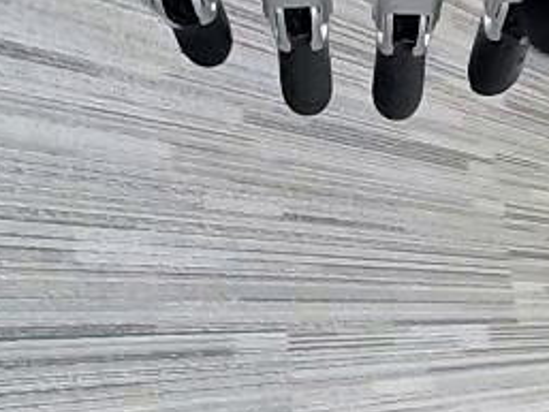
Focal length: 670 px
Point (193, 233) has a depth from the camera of 28 inches.
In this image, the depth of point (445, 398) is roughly 34 inches.
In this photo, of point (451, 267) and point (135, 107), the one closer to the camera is point (135, 107).
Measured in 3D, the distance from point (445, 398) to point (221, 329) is 14 inches.
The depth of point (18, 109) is 25 inches.
